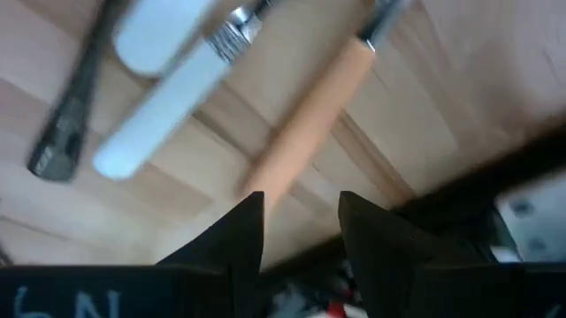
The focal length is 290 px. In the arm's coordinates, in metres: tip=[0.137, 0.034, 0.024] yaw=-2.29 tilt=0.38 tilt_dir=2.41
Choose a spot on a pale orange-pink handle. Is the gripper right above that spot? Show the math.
Pale orange-pink handle: pixel (292, 150)
Going straight down, the gripper lands at: (305, 143)
Offset right in the picture ≈ -0.005 m
Offset up in the picture ≈ -0.005 m
Picture right, in the arm's axes = (cos(yaw), sin(yaw)) = (cos(-2.29), sin(-2.29)) = (-0.659, -0.752)
Picture up, in the arm's axes = (-sin(yaw), cos(yaw)) = (0.752, -0.659)
Move = offset right · picture right + offset up · picture up = -0.005 · (-0.659, -0.752) + (-0.005) · (0.752, -0.659) = (0.000, 0.007) m
Target = tip + move = (0.137, 0.034) + (0.000, 0.007) = (0.137, 0.041) m
Length of the move = √(0.000² + 0.007²) = 0.007 m
Lined up (within 0.02 m)? 0.007 < 0.02, so yes
